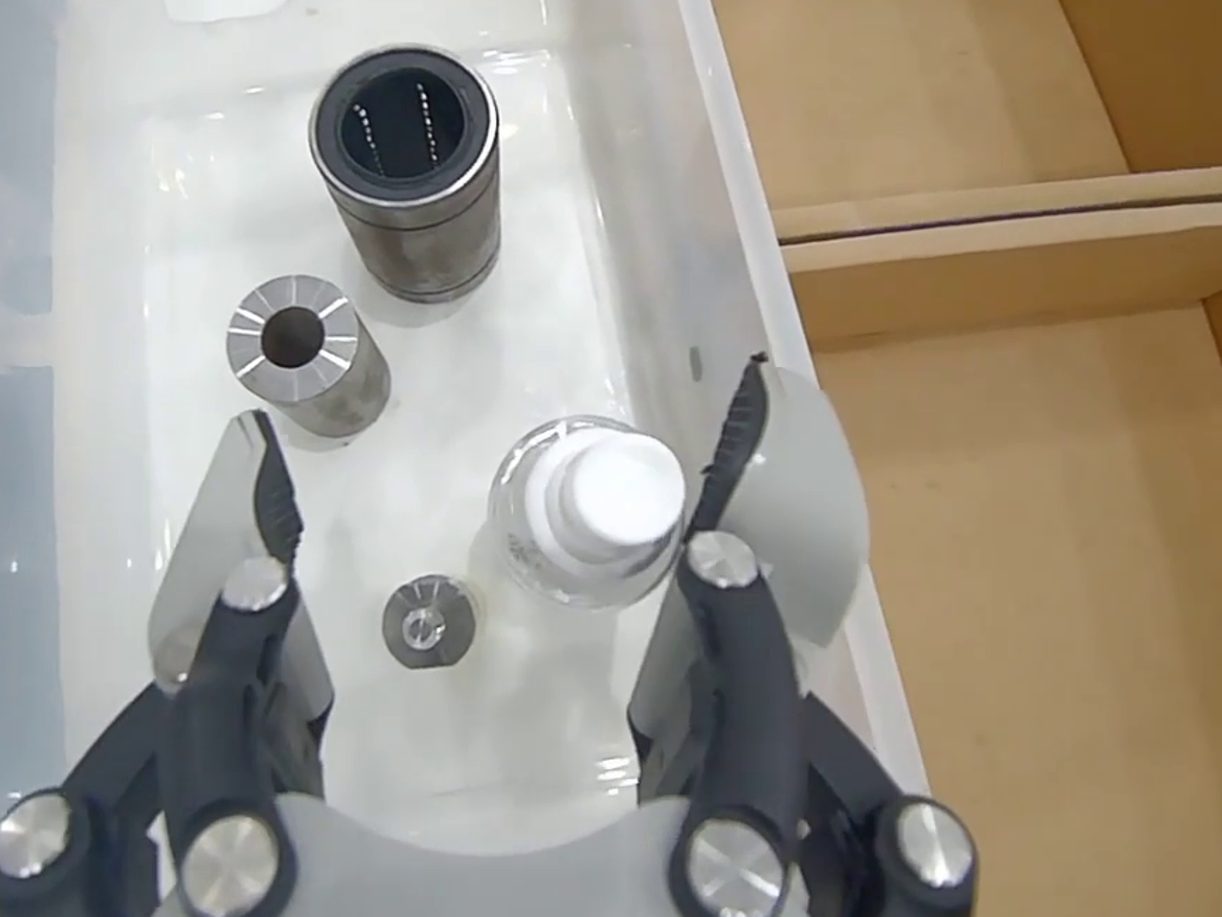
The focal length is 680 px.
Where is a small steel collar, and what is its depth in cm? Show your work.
Location: (426, 622)
Edges: (429, 574), (429, 668)
Span in pixels = 668 - 574 = 94 px
Actual span: about 2.4 cm
Depth = focal length * actual span / span in pixels = 680 * 2.4 / 94 = 17.4 cm
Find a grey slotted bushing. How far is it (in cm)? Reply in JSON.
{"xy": [307, 352], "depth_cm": 19.9}
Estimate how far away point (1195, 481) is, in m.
0.22
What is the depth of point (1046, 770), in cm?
20.2
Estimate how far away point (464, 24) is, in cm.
25.0
